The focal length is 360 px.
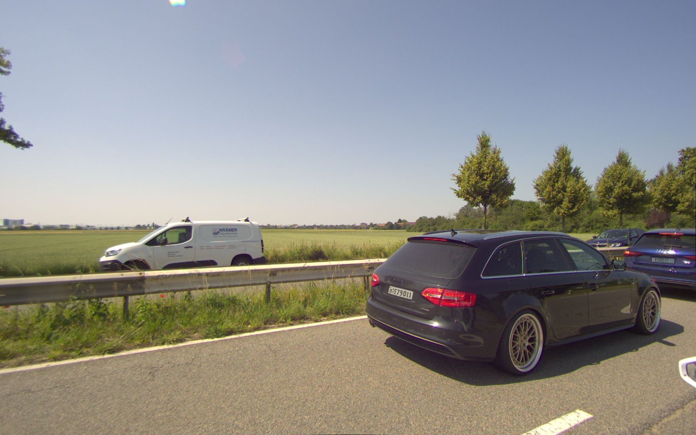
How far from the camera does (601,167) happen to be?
44281 millimetres

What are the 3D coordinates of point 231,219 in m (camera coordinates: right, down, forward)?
(-3.95, -0.02, 11.79)

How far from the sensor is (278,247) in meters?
12.3

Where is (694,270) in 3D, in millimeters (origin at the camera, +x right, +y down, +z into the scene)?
(6707, 953, 6974)

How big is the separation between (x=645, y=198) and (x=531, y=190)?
14.9 metres

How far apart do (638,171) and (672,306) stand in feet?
149

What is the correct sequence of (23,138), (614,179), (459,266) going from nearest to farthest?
(459,266) → (23,138) → (614,179)

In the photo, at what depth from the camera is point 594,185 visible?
145ft

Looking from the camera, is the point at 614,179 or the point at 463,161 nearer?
the point at 463,161

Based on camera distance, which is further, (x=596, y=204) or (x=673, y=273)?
(x=596, y=204)

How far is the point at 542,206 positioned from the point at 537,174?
3.34m

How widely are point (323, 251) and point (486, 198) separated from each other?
54.6 feet

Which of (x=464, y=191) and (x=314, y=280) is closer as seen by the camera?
(x=314, y=280)

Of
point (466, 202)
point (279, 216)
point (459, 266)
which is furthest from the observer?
point (466, 202)

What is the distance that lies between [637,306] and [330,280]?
4.68 meters

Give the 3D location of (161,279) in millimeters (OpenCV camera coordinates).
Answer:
(-2694, 807, 5069)

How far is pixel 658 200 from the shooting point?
4877 centimetres

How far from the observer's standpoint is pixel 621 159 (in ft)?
141

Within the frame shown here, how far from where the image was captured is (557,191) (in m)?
35.6

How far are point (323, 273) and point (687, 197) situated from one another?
61.6 metres

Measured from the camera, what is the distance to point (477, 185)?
29.2m

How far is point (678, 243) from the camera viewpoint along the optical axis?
286 inches

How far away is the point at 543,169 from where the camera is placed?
122ft
